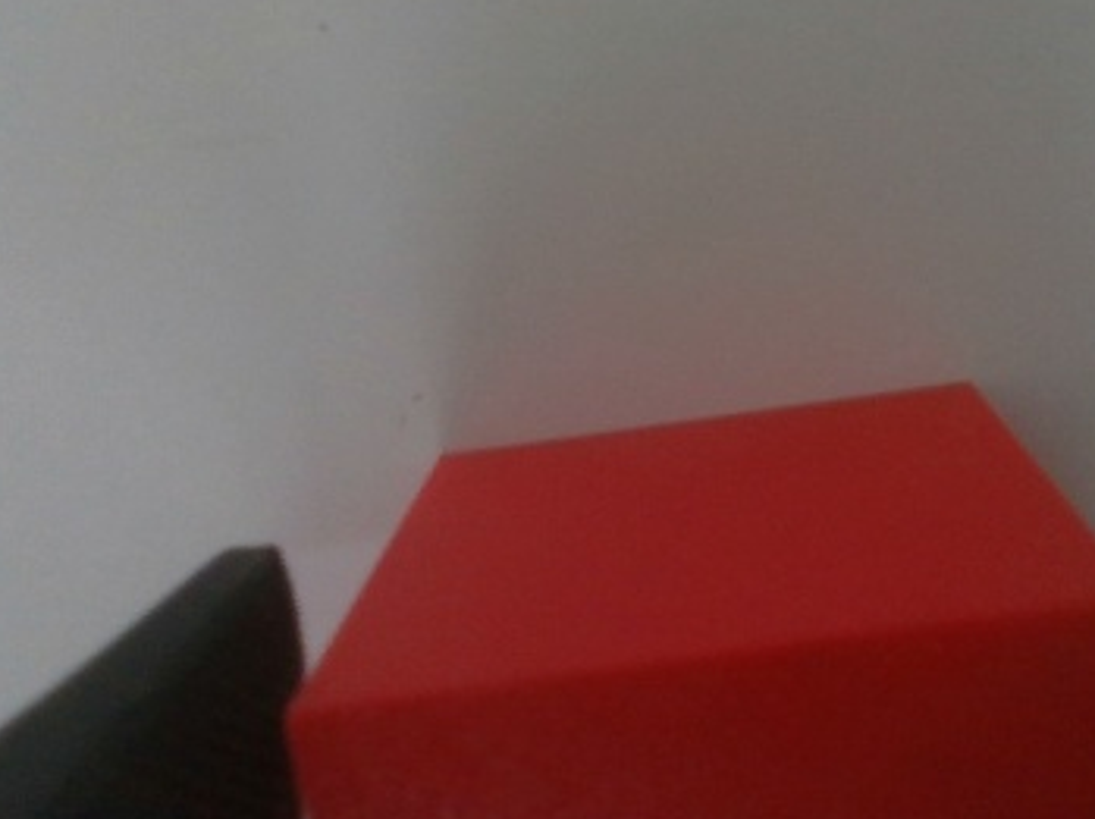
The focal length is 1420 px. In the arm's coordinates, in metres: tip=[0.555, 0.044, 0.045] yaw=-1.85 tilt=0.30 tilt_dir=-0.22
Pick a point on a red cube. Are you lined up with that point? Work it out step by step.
Red cube: at (767, 626)
Going straight down, the gripper lands at: (747, 628)
Gap right in the image ~ 0.002 m
Gap up in the image ~ 0.008 m
Image right, in the arm's axes = (cos(yaw), sin(yaw)) = (cos(-1.85), sin(-1.85)) = (-0.276, -0.961)
Image up, in the arm's axes = (-sin(yaw), cos(yaw)) = (0.961, -0.276)
Move = gap right * image right + gap up * image up = 0.002 * (-0.276, -0.961) + 0.008 * (0.961, -0.276) = (0.007, -0.004) m
New position = tip + move = (0.555, 0.044) + (0.007, -0.004) = (0.562, 0.040) m
Length of the move = sqrt(0.007**2 + (-0.004)**2) = 0.008 m
Lined up (within 0.02 m)? 0.008 < 0.02, so yes
